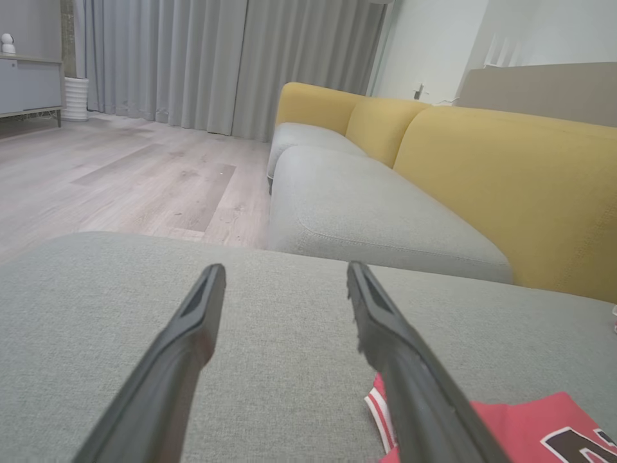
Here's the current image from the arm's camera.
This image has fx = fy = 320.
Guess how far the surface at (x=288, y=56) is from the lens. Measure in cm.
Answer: 344.9
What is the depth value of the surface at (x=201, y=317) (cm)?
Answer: 7.7
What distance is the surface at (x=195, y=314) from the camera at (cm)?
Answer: 7.8
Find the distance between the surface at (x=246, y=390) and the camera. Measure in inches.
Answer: 9.4
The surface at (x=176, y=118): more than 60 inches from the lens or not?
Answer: yes
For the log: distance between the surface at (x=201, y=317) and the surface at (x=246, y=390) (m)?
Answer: 0.193
